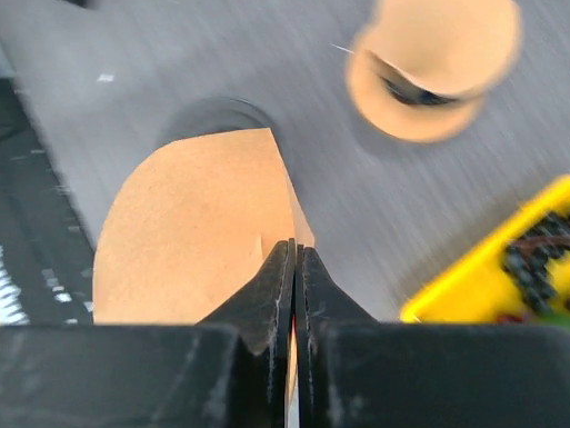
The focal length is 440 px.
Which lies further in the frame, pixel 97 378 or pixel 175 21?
pixel 175 21

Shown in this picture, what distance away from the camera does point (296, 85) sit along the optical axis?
1.732 ft

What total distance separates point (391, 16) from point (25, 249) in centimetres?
47.4

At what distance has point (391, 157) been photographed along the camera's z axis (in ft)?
1.692

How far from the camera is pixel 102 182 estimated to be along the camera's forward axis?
52.6 centimetres

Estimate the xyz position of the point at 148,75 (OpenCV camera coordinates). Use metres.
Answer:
(-0.168, -0.171, 0.536)

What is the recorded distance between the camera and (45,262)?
519 millimetres

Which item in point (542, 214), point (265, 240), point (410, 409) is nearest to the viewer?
point (410, 409)

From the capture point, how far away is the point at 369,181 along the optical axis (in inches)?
20.25

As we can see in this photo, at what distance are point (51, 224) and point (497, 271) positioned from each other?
52.6 centimetres

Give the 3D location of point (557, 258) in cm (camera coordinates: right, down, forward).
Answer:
(29.7, 4.9, 46.0)

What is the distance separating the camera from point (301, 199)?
516 millimetres

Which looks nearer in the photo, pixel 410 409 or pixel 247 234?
pixel 410 409

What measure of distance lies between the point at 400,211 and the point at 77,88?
42.1 centimetres

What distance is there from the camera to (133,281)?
0.159 metres

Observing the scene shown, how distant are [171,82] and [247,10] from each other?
0.431 ft

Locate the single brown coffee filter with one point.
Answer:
(196, 228)

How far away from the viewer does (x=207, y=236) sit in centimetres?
15.3
